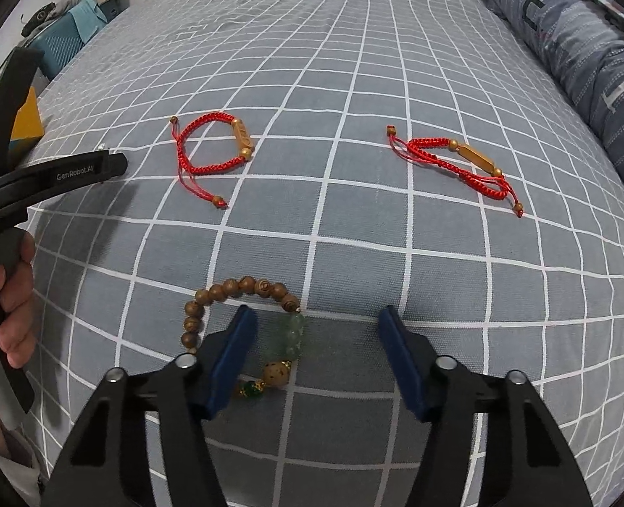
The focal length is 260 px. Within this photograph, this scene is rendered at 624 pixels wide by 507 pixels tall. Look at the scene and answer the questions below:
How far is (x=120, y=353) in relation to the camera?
0.347ft

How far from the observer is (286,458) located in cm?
9.0

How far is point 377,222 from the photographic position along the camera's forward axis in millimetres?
131

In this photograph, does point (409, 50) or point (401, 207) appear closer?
point (401, 207)

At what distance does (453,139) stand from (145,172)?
0.729ft

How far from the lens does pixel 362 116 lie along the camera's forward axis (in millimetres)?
169

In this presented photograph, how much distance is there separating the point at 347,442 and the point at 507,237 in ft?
0.47

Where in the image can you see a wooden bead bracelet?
(247, 285)

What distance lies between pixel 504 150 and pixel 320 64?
19.3cm

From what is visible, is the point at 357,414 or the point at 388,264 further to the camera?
the point at 388,264

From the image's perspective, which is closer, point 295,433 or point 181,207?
point 295,433

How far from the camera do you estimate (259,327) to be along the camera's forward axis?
0.367 feet

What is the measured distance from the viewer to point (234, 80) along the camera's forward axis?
20.2cm

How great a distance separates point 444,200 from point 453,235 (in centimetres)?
2.3

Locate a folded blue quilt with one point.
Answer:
(586, 58)

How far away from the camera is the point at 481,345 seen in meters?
0.10

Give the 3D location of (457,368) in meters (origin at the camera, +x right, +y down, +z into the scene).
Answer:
(0.046, 0.037, 0.068)

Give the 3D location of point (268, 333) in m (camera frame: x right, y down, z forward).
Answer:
(-0.019, 0.036, 0.111)

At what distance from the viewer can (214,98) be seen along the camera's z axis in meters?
0.19
